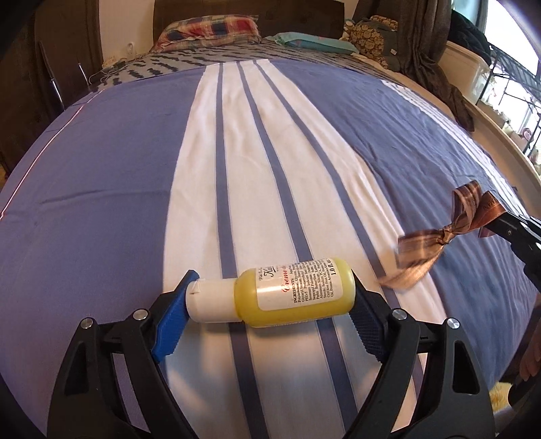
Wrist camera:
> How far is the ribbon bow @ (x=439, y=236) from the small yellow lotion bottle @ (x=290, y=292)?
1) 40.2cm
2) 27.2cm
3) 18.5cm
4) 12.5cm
4
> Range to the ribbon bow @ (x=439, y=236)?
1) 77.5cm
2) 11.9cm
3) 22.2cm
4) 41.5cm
2
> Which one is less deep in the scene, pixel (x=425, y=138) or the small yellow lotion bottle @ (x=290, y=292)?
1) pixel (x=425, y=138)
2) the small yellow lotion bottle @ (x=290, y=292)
2
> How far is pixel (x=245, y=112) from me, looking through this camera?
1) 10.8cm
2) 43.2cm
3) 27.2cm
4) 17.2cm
3
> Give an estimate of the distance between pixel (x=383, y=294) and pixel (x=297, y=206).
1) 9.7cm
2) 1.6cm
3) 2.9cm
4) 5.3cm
1
